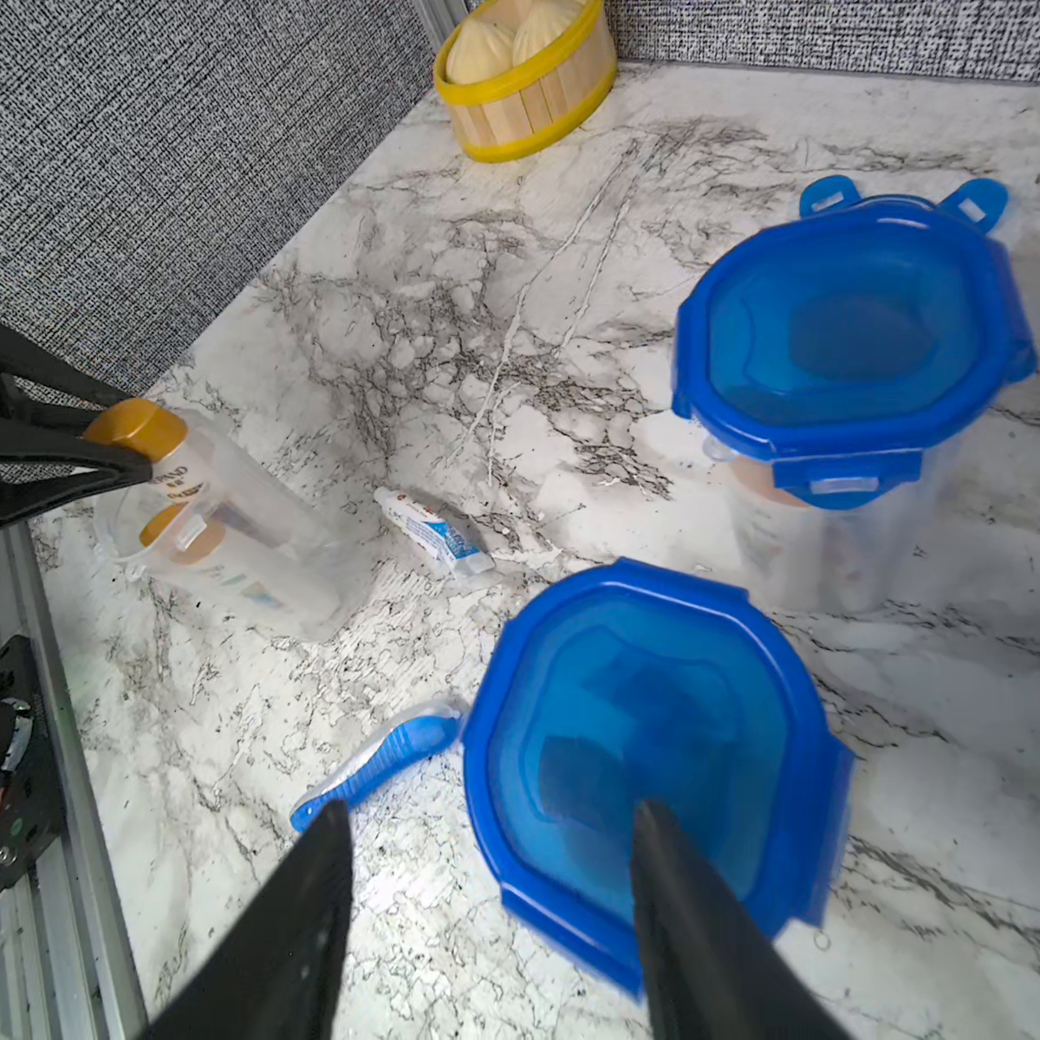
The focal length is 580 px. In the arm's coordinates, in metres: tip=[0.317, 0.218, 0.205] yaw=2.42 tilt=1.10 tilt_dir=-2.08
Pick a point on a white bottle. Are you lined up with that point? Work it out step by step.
White bottle: at (137, 431)
Going straight down, the gripper lands at: (581, 862)
Gap right in the picture ≈ -0.181 m
Gap up in the picture ≈ 0.155 m
Picture right, in the arm's axes = (cos(yaw), sin(yaw)) = (cos(2.42), sin(2.42)) = (-0.751, 0.661)
Picture up, in the arm's axes = (-sin(yaw), cos(yaw)) = (-0.661, -0.751)
Move = gap right × picture right + gap up × picture up = -0.181 × (-0.751, 0.661) + 0.155 × (-0.661, -0.751) = (0.033, -0.236) m
Goal = tip + move = (0.317, 0.218) + (0.033, -0.236) = (0.350, -0.018) m
Length of the move = √(0.033² + (-0.236)²) = 0.238 m
Lined up (within 0.02 m)? 0.238 ≥ 0.02, so no
